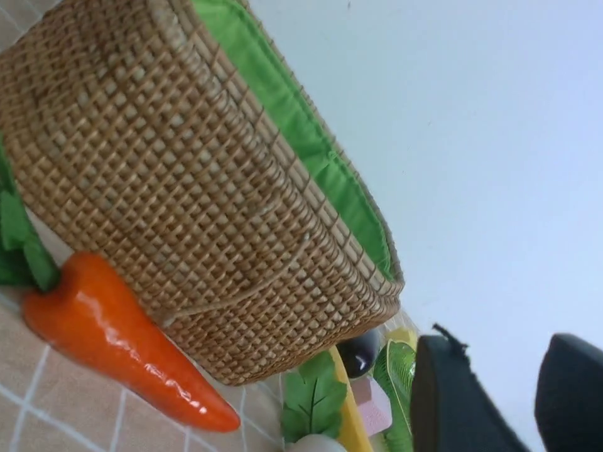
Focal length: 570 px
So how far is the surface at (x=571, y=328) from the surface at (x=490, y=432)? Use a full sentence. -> A straight line from the surface at (x=571, y=328) to the surface at (x=490, y=432) would be 1056 millimeters long.
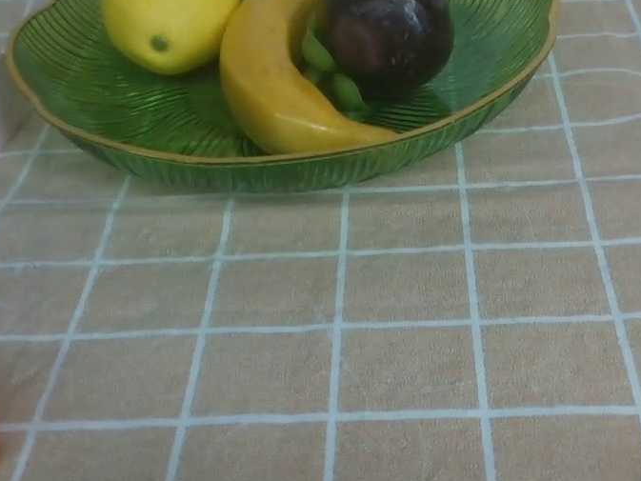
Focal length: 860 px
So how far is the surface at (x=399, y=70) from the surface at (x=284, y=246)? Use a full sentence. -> A straight line from the surface at (x=399, y=70) to the surface at (x=284, y=246) would be 92 millimeters long.
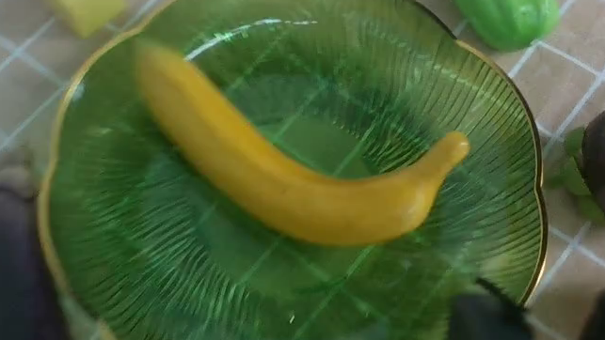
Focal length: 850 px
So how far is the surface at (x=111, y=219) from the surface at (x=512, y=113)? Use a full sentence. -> A straight line from the surface at (x=111, y=219) to the surface at (x=512, y=113) would be 207 millimeters long.
